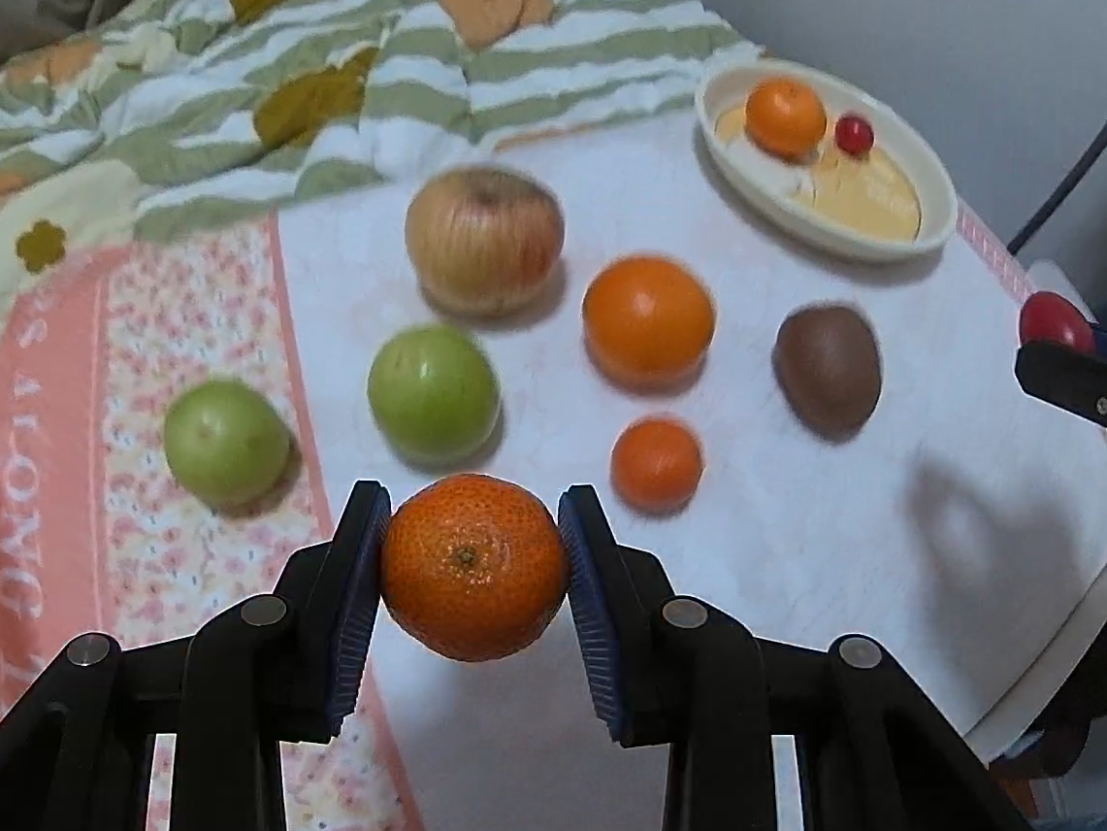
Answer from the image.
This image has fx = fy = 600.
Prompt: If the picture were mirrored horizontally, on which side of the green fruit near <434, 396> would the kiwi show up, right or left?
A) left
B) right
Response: A) left

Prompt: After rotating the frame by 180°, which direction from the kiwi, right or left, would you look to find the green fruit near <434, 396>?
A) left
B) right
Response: B) right

